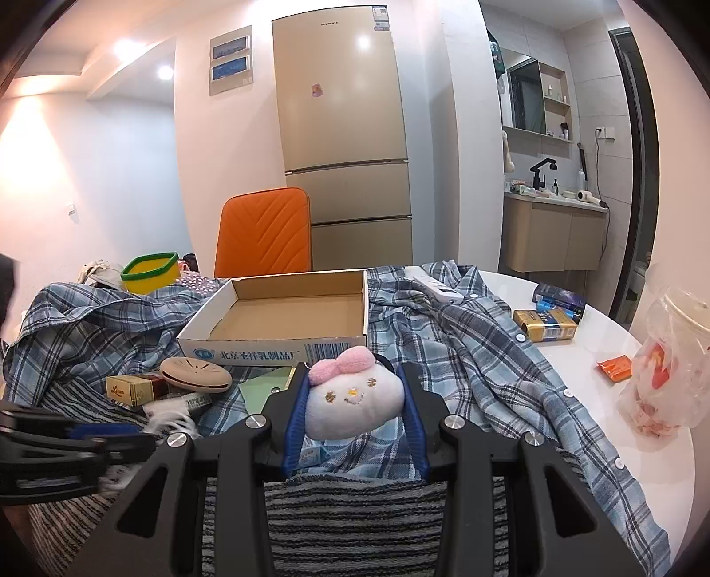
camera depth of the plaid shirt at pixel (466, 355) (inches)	10.8
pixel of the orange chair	(266, 235)
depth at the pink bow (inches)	4.2
